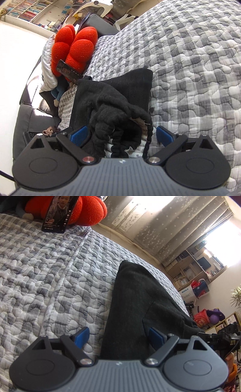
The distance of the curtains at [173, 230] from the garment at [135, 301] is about 228.8 cm.
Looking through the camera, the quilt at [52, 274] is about 17.9 cm away.
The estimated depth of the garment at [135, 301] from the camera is 17.5 cm.
